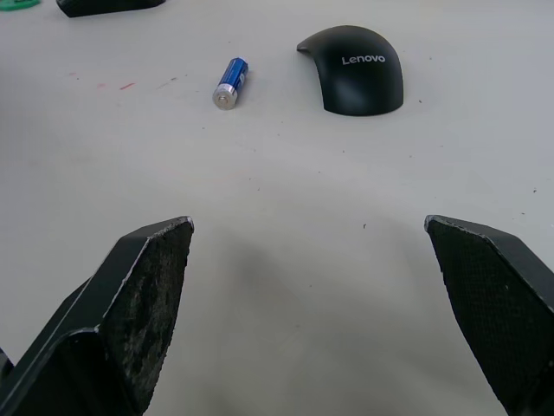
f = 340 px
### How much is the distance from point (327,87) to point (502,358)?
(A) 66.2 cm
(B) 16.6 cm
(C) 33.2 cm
(B) 16.6 cm

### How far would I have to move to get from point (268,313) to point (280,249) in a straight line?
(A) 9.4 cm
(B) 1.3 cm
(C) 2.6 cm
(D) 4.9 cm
(C) 2.6 cm

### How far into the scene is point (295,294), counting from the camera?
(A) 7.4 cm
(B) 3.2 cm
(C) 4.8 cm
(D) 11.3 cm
(D) 11.3 cm

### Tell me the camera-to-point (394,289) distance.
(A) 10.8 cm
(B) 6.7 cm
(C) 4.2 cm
(A) 10.8 cm

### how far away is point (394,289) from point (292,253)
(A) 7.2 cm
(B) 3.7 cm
(B) 3.7 cm

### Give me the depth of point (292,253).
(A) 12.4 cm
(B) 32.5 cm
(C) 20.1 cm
(A) 12.4 cm

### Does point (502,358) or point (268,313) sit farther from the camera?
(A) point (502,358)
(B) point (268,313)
(B) point (268,313)

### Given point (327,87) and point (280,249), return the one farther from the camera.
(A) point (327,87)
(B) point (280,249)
(A) point (327,87)

